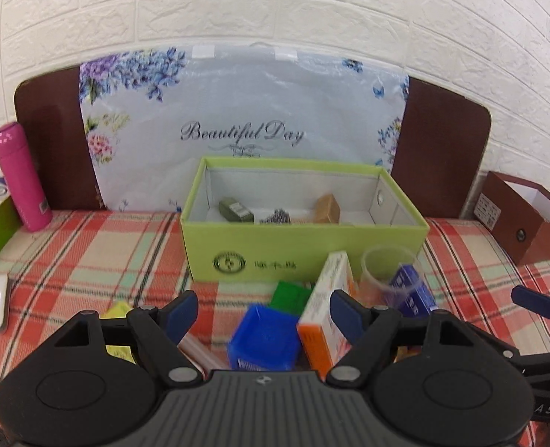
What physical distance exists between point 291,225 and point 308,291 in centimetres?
7.9

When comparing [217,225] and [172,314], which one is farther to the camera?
[217,225]

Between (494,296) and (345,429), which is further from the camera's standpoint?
(494,296)

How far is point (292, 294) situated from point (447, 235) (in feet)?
1.065

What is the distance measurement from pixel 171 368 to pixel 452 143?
51.0 cm

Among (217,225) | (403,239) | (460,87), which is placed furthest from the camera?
(460,87)

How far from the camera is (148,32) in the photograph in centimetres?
28.4

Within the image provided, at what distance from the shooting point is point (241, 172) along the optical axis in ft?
1.316

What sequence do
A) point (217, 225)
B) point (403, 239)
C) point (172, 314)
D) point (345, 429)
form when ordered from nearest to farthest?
point (345, 429)
point (172, 314)
point (217, 225)
point (403, 239)

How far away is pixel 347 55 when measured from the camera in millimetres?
332

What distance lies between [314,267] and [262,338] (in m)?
0.121

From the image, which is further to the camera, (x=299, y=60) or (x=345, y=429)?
(x=299, y=60)

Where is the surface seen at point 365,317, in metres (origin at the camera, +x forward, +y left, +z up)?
(0.104, -0.037, -0.038)

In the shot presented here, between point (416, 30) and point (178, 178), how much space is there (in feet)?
1.451

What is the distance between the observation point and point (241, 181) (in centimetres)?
40.9

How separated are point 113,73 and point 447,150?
1.781 ft

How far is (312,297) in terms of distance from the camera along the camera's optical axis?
232mm

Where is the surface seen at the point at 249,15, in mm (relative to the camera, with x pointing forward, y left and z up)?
(291, 31, 278)

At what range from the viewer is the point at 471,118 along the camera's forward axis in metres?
0.370

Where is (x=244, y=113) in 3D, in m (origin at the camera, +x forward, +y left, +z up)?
(0.351, 0.040, 0.149)

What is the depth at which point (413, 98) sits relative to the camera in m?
0.351

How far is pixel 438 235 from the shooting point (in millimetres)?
423

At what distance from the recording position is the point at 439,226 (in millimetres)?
442
